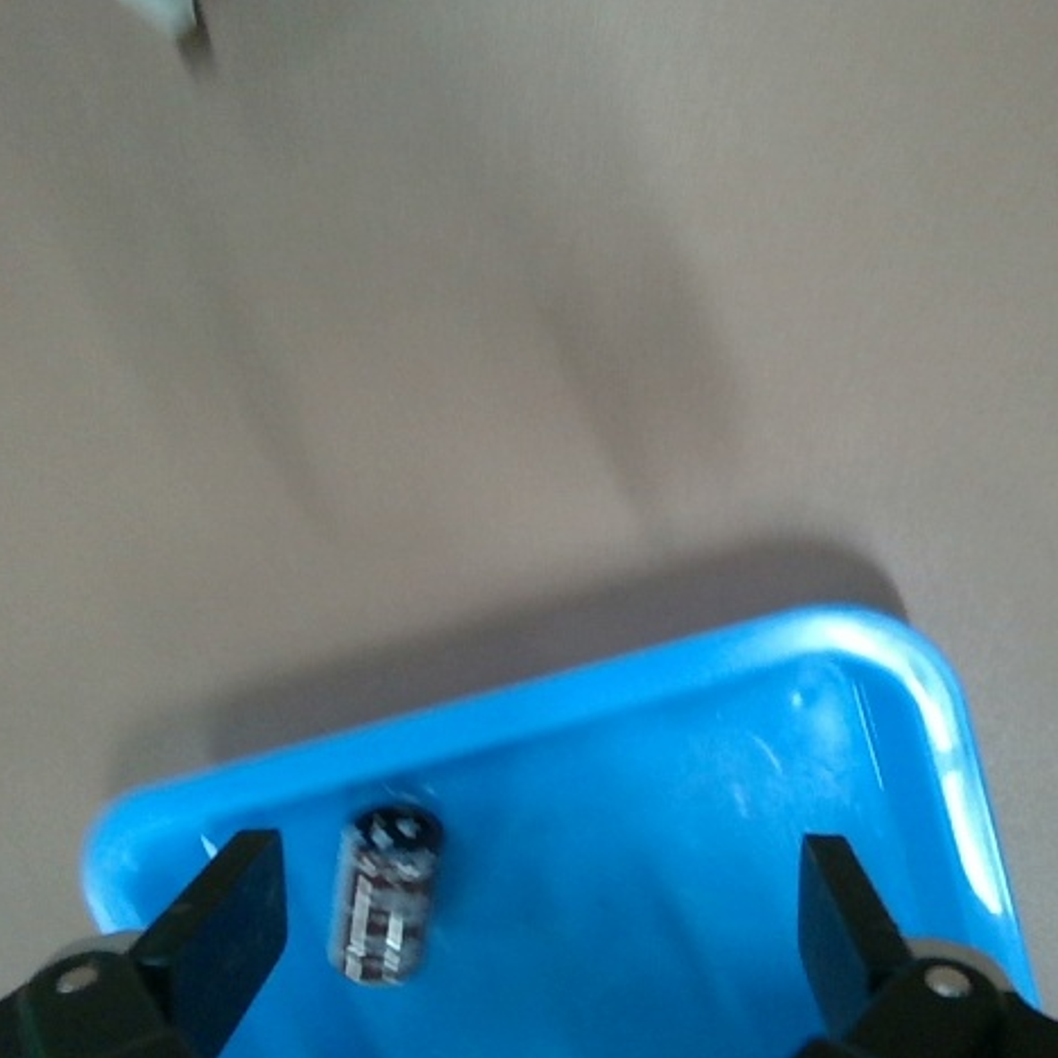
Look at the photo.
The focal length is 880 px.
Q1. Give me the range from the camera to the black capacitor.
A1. Around 253 millimetres.

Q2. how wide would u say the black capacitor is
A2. Around 27 millimetres across.

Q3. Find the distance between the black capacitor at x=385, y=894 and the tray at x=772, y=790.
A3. Around 118 millimetres.

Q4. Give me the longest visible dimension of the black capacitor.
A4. 52 millimetres or so.

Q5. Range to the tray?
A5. Estimated at 266 millimetres.

